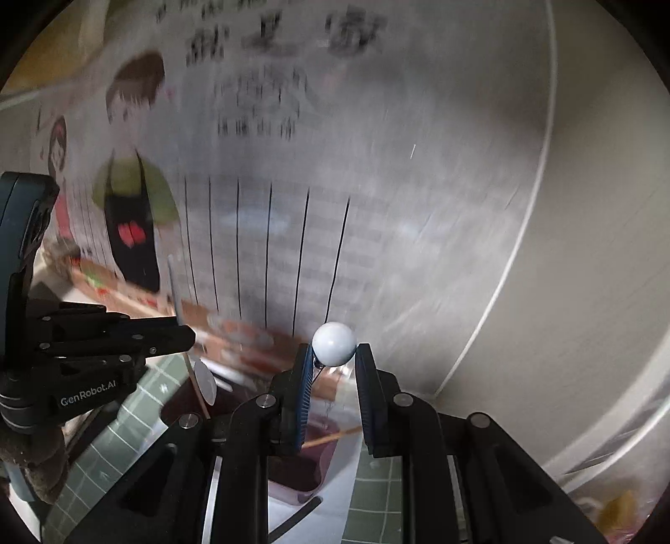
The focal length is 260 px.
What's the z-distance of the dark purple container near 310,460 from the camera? 22.0 centimeters
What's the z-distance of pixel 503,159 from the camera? 18.4 centimeters
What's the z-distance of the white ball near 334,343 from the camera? 11.6 centimeters
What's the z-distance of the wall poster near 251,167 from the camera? 24.2 centimeters
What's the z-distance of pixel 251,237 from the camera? 28.3 centimeters
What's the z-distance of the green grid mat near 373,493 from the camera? 25.3 centimeters
